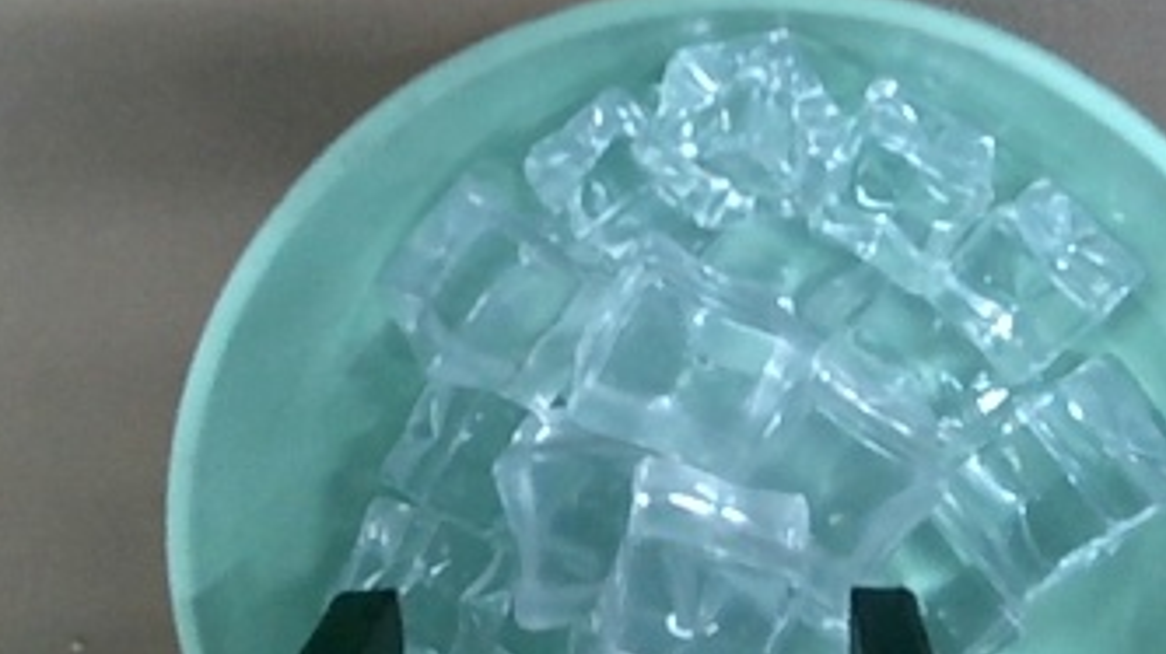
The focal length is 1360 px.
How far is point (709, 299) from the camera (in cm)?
17.4
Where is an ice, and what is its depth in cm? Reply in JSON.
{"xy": [1034, 278], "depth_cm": 17.2}
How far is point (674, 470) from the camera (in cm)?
17.5
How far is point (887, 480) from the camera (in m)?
0.179
